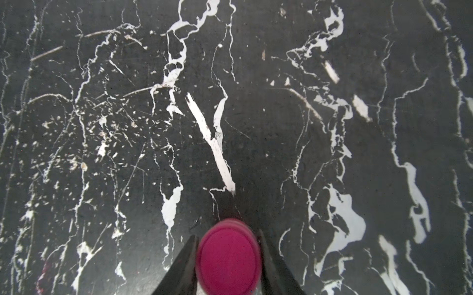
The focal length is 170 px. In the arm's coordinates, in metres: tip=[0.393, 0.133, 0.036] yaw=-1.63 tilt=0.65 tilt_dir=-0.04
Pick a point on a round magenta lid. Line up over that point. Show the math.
Round magenta lid: pixel (229, 257)
Going straight down, the gripper lands at: (230, 243)
Error right in the image ≈ 0.000 m
Error up in the image ≈ -0.001 m
Image right, in the arm's axes = (cos(yaw), sin(yaw)) = (cos(-1.63), sin(-1.63)) = (-0.059, -0.998)
Image up, in the arm's axes = (-sin(yaw), cos(yaw)) = (0.998, -0.059)
Move = error right × image right + error up × image up = 0.000 × (-0.059, -0.998) + (-0.001) × (0.998, -0.059) = (-0.001, 0.000) m
Target = tip + move = (0.393, 0.133) + (-0.001, 0.000) = (0.392, 0.133) m
Distance to move = √((-0.001)² + 0.000²) = 0.001 m
Already lined up (within 0.02 m)? 0.001 < 0.02, so yes
